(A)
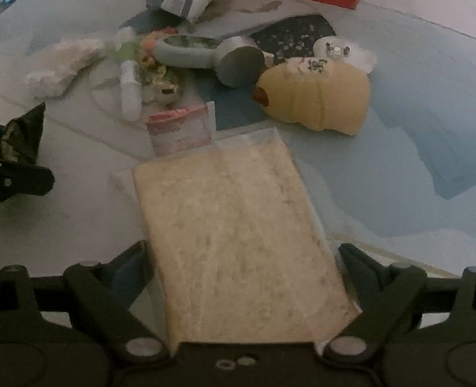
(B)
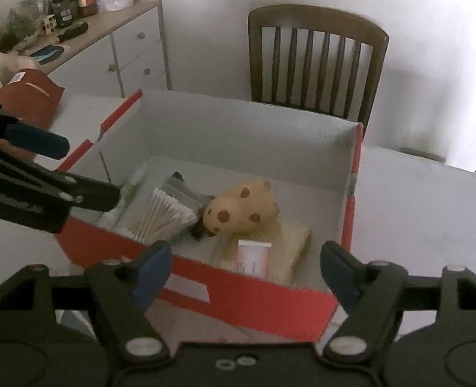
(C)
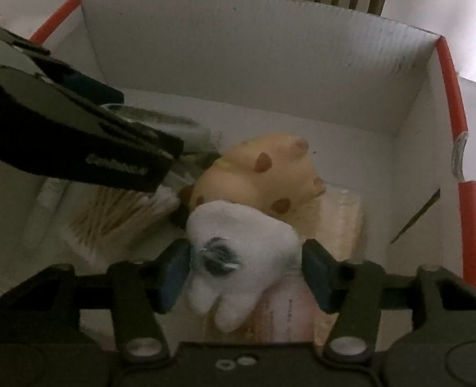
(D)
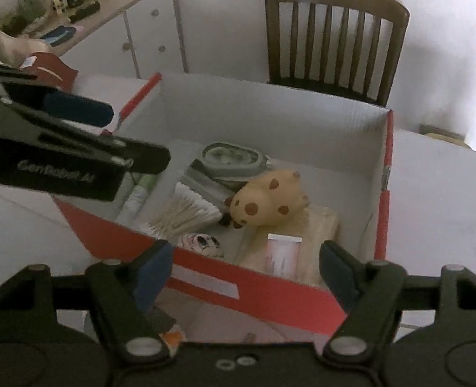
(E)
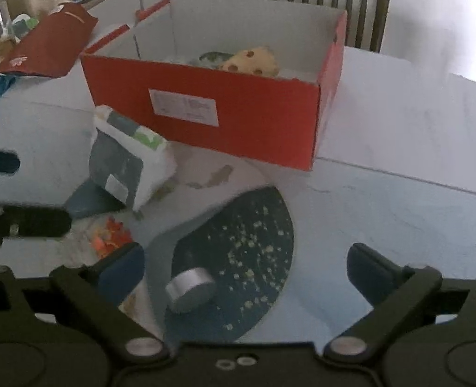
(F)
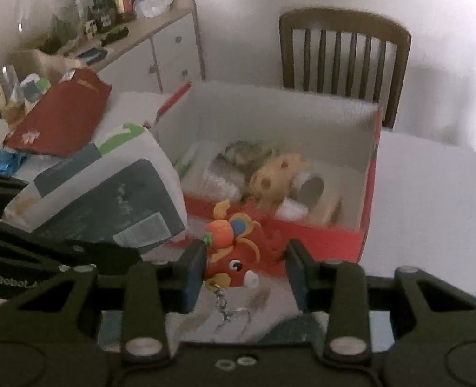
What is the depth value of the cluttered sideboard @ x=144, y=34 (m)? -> 0.959
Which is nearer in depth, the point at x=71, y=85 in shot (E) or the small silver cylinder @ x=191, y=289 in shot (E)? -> small silver cylinder @ x=191, y=289 in shot (E)
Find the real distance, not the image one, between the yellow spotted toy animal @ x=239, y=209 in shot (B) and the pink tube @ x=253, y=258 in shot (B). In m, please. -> 0.054
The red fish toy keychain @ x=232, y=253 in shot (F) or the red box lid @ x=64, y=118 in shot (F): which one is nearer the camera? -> red fish toy keychain
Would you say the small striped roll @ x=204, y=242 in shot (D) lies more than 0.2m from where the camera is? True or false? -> true
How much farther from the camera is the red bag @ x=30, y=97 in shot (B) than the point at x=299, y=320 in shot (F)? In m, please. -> 0.208
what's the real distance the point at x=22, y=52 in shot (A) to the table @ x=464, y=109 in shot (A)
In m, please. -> 0.490
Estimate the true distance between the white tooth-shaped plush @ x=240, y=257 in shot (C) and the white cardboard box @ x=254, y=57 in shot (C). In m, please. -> 0.166
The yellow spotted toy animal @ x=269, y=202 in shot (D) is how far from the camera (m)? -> 0.317
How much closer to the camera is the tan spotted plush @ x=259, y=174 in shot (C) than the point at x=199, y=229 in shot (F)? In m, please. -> 0.174
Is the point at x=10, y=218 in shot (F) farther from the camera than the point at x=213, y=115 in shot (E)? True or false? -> false
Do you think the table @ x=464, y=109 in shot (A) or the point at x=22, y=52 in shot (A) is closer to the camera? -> table @ x=464, y=109 in shot (A)
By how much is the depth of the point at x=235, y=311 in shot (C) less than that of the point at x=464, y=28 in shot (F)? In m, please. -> 0.730
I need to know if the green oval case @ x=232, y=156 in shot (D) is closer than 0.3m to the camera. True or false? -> false
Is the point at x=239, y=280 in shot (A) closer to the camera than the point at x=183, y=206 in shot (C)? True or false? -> true
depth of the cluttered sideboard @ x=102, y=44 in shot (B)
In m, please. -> 0.860
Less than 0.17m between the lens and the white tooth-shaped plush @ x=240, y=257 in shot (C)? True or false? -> true
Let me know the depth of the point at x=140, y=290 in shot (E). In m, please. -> 0.278
